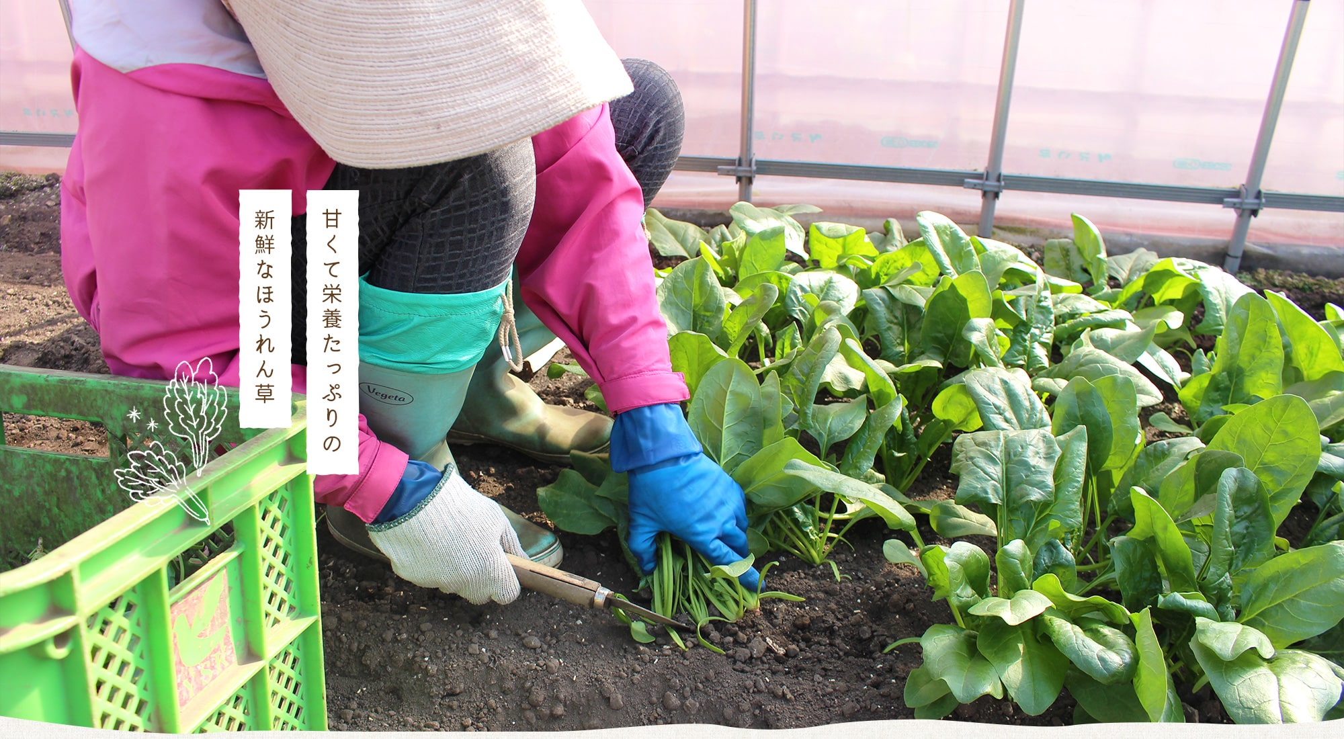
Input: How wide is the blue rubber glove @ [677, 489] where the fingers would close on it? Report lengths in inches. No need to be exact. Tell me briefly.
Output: The width of the blue rubber glove @ [677, 489] is 4in.
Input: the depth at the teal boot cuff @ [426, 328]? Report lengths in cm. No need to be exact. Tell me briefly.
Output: The depth of the teal boot cuff @ [426, 328] is 112cm.
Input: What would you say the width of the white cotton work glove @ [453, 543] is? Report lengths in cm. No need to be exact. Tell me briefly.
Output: Measured across, the white cotton work glove @ [453, 543] comes to 10cm.
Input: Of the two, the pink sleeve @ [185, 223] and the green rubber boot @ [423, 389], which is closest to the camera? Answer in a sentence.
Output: Of the pink sleeve @ [185, 223] and the green rubber boot @ [423, 389], the camera is closer to the pink sleeve.
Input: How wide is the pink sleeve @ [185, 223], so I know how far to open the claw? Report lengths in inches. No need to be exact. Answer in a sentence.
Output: The physical width of the pink sleeve @ [185, 223] comes out to 9in.
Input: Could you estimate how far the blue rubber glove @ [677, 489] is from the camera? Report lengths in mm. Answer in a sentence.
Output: Along the camera's viewing axis, the blue rubber glove @ [677, 489] is 1196mm out.
